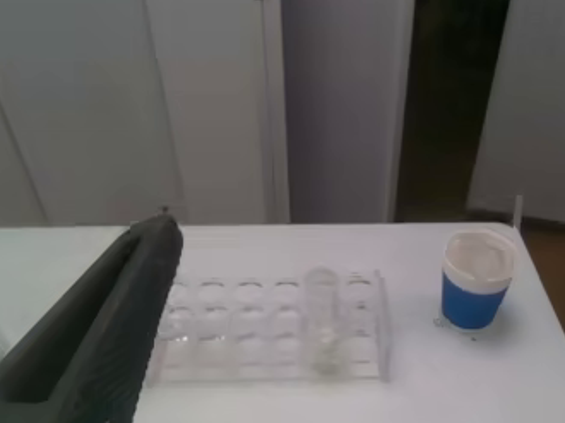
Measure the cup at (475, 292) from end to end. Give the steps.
True span ≈ 10.6 cm
Endpoints: (471, 330), (482, 229)
Span in the image = √((482 - 471)² + (330 - 229)²) = 102 px
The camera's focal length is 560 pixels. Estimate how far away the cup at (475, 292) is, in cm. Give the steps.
Distance = focal length · true span / span in the image = 560 · 10.6 / 102 = 58.2 cm
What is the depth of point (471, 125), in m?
2.323
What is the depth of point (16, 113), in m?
1.362
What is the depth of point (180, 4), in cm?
112.5
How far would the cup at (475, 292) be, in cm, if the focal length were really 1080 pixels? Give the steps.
Distance = focal length · true span / span in the image = 1080 · 10.6 / 102 = 112.2 cm
